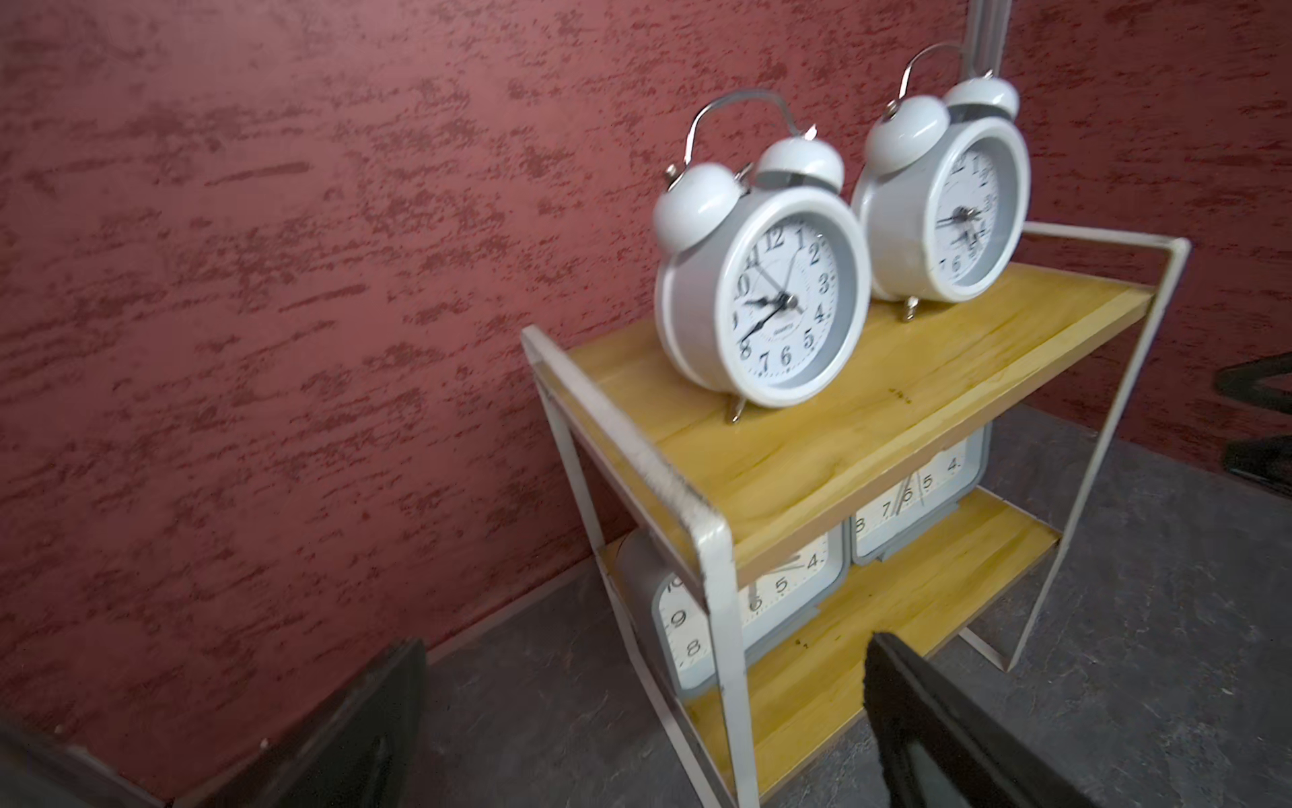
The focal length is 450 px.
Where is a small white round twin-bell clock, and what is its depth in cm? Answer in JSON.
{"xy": [764, 273], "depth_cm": 18.1}
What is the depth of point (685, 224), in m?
0.16
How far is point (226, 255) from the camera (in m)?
0.33
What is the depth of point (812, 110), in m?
0.53
